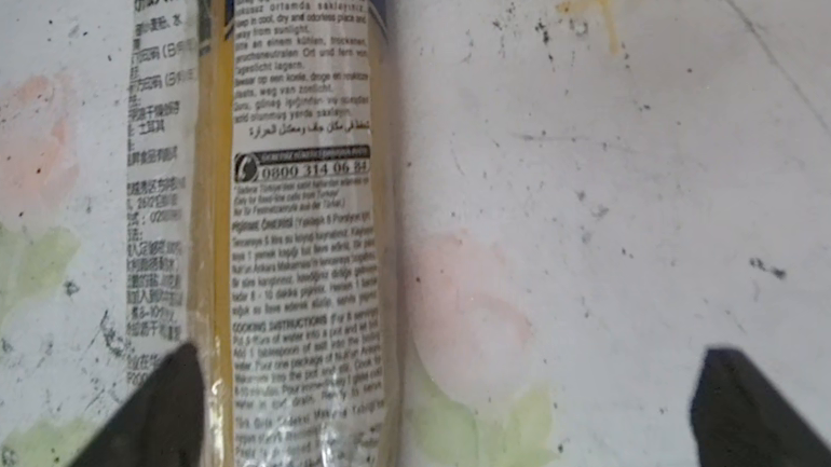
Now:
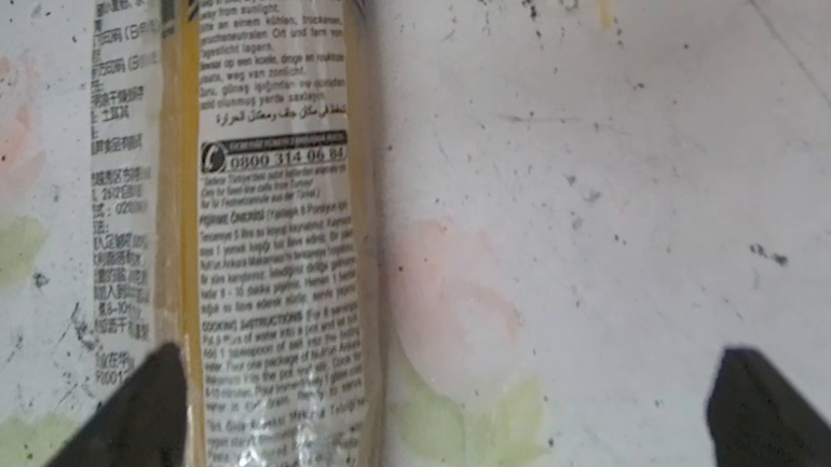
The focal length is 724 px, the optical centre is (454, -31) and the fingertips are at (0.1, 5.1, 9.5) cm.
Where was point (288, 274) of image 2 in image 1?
[314, 279]
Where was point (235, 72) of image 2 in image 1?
[268, 88]
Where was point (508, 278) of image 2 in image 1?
[521, 289]
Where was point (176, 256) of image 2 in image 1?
[209, 260]
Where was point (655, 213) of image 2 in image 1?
[660, 228]
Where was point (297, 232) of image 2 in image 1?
[323, 240]
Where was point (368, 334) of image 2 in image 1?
[388, 340]
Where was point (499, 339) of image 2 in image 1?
[511, 347]
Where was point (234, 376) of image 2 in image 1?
[262, 375]
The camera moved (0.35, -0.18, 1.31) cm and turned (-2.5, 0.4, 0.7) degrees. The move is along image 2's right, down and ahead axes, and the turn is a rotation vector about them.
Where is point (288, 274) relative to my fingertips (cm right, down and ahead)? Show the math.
In image 1: (314, 279)
Lens distortion: small
With the camera's turn undone = (314, 279) rotated by (2.5, -0.4, -0.7) degrees = (315, 244)
Shift in y = 244 - 274 = -30 px
Pixels from centre = 244 - (-31) = 275 px
Depth = (focal length · move down - pixels from centre · move ahead) / shift = (724 · (-0.18) - 275 · 1.31) / (-30) = (-130.32 - 360.25) / (-30) = -490.57 / (-30) = 16.4 cm
Right of the camera ≈ -3.7 cm
Down from the camera ≈ 6.4 cm
From the fingertips = (right, down, depth) - fingertips = (-3.7, 6.4, 16.4) - (0.1, 5.1, 9.5) = (-3.8, 1.3, 6.9) cm
Between the fingers? no
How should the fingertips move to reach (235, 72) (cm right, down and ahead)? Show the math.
In image 1: (268, 88)
Lens distortion: small
With the camera's turn undone = (268, 88) rotated by (2.5, -0.4, -0.7) degrees = (265, 58)
Shift in x = 265 - 235 = 30 px
Pixels from centre = 265 - 454 = -189 px
Depth = (focal length · move right - pixels from centre · move ahead) / shift = (724 · 0.35 - (-189) · 1.31) / 30 = (253.4 - (-247.59)) / 30 = 500.99 / 30 = 16.7 cm
Right of the camera ≈ -5.0 cm
Down from the camera ≈ 2.2 cm
From the fingertips = (right, down, depth) - fingertips = (-5.0, 2.2, 16.7) - (0.1, 5.1, 9.5) = (-5.1, -2.9, 7.2) cm
Between the fingers? no
